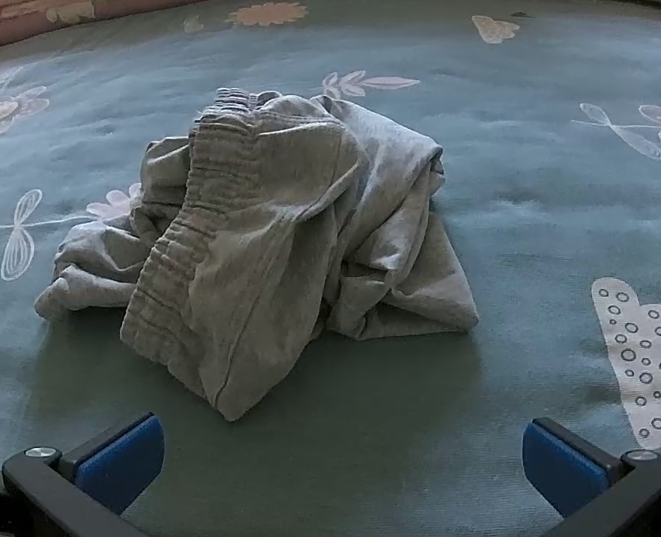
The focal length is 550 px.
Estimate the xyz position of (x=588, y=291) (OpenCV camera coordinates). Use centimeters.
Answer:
(17.2, 1.4, 34.4)

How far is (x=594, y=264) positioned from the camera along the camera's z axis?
0.362 metres

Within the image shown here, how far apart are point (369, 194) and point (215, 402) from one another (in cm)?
15.0

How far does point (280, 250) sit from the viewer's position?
0.942ft

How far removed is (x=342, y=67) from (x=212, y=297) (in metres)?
0.469

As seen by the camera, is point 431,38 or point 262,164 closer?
point 262,164

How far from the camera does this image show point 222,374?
29.0 centimetres

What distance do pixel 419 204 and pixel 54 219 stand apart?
33.6 cm

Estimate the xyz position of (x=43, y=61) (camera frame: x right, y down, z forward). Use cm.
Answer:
(-53.1, -38.7, 88.4)

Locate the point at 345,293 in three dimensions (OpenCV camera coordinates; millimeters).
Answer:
(8, 14, 314)

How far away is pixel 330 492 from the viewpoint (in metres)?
0.262

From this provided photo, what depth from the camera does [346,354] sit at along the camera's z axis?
0.324 metres

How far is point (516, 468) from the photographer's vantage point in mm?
260

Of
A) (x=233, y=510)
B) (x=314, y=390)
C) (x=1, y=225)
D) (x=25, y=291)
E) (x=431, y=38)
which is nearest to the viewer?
(x=233, y=510)

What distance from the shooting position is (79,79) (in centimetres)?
76.6

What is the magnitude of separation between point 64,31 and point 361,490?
116.1 centimetres

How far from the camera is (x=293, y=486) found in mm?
266

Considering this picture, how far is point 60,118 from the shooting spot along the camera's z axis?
654 mm

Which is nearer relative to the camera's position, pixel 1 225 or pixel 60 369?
pixel 60 369

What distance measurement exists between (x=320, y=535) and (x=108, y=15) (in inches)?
45.60

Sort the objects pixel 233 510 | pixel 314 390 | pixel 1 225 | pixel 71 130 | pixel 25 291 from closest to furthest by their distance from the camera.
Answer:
pixel 233 510 < pixel 314 390 < pixel 25 291 < pixel 1 225 < pixel 71 130

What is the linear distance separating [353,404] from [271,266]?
0.088 metres
